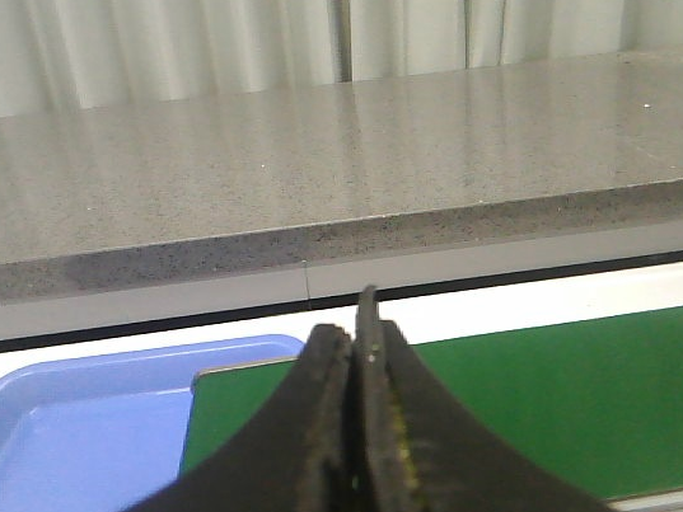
- How far do you reckon the spot at (639,17) is from the spot at (628,10) (centimeters)?
- 4.8 cm
- Which is closest to the camera between the spot at (564,0) and the spot at (279,310)?
- the spot at (279,310)
- Tell me how far into the scene the spot at (639,17) sits, measured from the camera. I need it in centimeters.
- 121.4 cm
